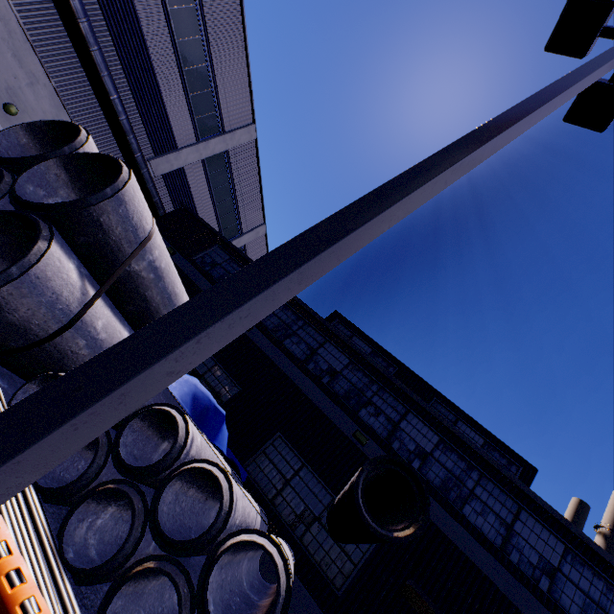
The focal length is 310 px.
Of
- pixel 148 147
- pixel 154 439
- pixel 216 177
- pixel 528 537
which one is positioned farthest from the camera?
pixel 216 177

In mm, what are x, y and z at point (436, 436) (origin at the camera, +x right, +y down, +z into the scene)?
(4281, 4249, 10109)

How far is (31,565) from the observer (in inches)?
109

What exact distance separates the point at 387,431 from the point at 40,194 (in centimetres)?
1097

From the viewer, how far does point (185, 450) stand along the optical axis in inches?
171

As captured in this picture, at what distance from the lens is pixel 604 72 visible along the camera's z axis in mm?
3668

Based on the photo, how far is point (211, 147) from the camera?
755 inches

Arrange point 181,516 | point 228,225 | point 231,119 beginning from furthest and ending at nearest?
point 228,225 > point 231,119 > point 181,516

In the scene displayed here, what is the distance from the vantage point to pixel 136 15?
1348cm

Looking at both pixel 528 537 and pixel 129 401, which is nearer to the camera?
pixel 129 401

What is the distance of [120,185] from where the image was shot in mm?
5719

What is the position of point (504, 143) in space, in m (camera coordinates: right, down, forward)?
(1.58, -1.31, 2.46)

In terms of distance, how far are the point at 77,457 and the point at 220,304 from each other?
5419 millimetres

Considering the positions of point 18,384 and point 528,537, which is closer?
point 18,384

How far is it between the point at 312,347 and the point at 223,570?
27.5ft

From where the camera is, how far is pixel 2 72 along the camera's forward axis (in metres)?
11.8

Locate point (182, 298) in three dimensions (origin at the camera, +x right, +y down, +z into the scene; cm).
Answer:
(-348, -23, 859)

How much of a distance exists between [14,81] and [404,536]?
19.3 m

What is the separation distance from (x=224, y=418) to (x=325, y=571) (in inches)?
207

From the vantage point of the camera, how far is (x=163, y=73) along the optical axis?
15.4m

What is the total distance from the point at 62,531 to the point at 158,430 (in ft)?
5.39

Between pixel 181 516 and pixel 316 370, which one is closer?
pixel 181 516

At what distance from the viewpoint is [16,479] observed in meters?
0.93
